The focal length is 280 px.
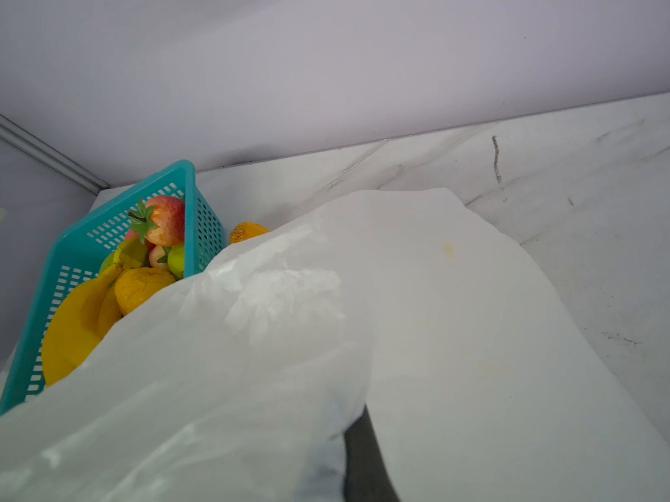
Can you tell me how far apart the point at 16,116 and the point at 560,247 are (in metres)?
0.902

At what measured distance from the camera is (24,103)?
0.507m

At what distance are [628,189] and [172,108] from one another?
614 mm

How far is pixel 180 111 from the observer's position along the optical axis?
0.465m

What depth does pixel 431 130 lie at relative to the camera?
1.364ft

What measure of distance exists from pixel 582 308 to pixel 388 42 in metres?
0.328

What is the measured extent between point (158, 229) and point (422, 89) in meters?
0.372

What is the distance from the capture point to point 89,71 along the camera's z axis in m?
0.423

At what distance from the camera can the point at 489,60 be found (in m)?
0.320

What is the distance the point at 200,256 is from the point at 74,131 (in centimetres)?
45.7

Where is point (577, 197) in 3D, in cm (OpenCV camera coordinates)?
(25.7, -5.3, 29.1)

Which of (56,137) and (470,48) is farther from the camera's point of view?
(56,137)

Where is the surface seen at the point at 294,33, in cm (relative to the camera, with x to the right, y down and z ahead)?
(-4.8, -24.2, 32.9)

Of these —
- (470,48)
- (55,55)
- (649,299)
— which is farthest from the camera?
(55,55)

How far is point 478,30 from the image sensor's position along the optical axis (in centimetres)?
29.6

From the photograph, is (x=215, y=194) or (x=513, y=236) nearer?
(x=513, y=236)

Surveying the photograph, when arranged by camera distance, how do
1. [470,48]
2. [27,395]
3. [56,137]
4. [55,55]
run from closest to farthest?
[470,48]
[27,395]
[55,55]
[56,137]

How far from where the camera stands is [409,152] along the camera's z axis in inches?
15.43

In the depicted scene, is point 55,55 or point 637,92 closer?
point 637,92

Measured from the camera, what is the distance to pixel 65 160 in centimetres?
63.6

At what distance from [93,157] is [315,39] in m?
0.576

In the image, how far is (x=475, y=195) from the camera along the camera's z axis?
333 mm

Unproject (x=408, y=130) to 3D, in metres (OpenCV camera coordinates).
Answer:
(0.112, -0.173, 0.423)
